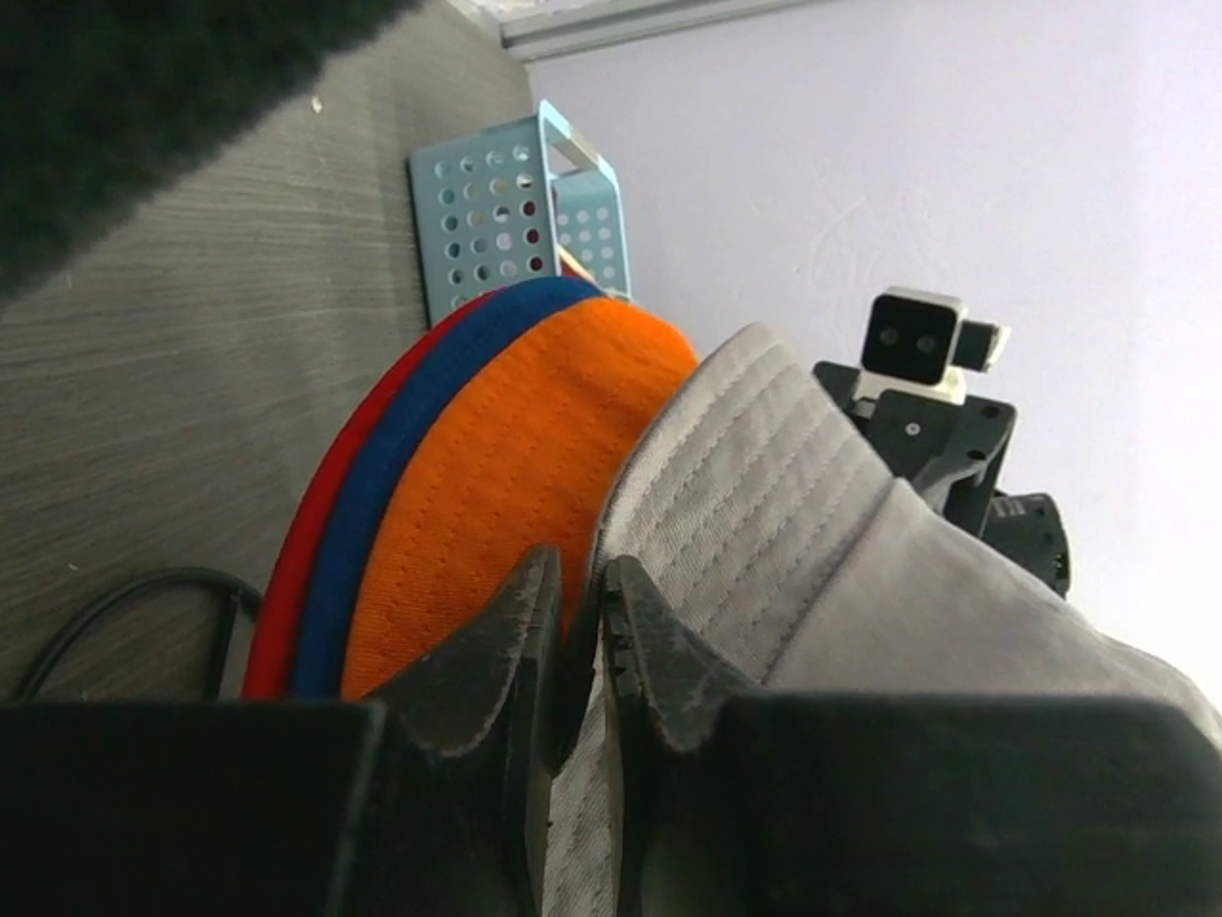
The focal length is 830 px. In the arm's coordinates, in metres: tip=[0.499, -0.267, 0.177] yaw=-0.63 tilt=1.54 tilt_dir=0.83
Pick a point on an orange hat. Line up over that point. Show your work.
Orange hat: at (531, 440)
Spot straight below the gripper: (371, 589)
Gap right in the picture ≈ 0.007 m
Gap up in the picture ≈ 0.035 m
Picture right, in the arm's axes = (cos(yaw), sin(yaw)) = (cos(-0.63), sin(-0.63)) = (0.808, -0.589)
Picture up, in the arm's axes = (-sin(yaw), cos(yaw)) = (0.589, 0.808)
Move = gap right * picture right + gap up * picture up = 0.007 * (0.808, -0.589) + 0.035 * (0.589, 0.808) = (0.026, 0.024) m
Target = tip + move = (0.499, -0.267) + (0.026, 0.024) = (0.525, -0.243) m
Length of the move = sqrt(0.026^2 + 0.024^2) = 0.035 m
Lined up already (within 0.02 m)? 0.035 >= 0.02, so no
